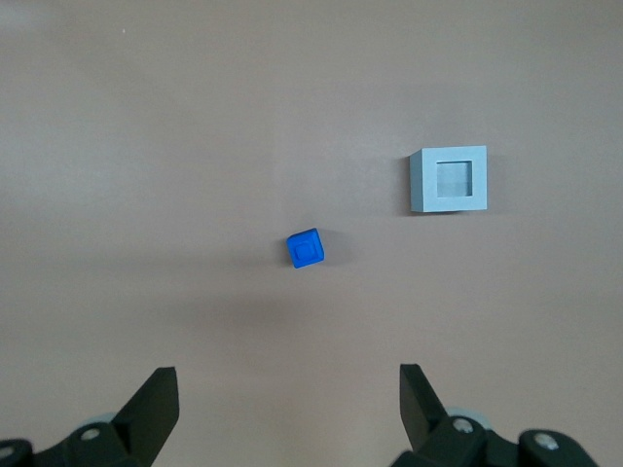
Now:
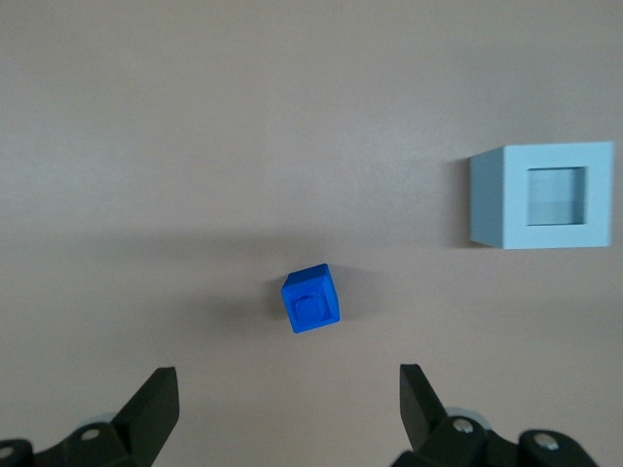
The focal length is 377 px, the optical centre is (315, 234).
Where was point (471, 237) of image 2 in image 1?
[411, 209]
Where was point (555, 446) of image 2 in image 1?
on the gripper
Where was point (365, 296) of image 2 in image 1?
[342, 249]
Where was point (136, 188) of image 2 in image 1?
[189, 179]
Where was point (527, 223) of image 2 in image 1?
[437, 195]
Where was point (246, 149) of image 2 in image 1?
[262, 152]
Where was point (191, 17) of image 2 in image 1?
[225, 66]
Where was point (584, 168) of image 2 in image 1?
[471, 162]
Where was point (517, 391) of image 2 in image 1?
[445, 313]
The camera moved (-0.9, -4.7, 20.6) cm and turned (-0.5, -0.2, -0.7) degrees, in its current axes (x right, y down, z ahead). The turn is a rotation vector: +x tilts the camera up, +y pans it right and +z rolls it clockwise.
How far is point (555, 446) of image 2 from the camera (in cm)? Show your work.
Same point in image 1: it moves with the camera, so can't triangulate
Depth ≈ 8.4 cm
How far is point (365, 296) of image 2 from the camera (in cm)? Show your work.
Same point in image 1: (342, 249)
Lens distortion: small
Corrected for the turn = (342, 249) rotated by (0.5, 0.2, 0.7) degrees = (343, 246)
Parallax in y = 246 - 296 = -50 px
Pixels from centre = 246 - 234 = 12 px
Depth = (focal length × move down - pixels from centre × move ahead) / parallax = (377 × (-4.7) - 12 × 20.6) / (-50) = (-1771.9 - 247.2) / (-50) = -2019.1 / (-50) = 40.4 cm
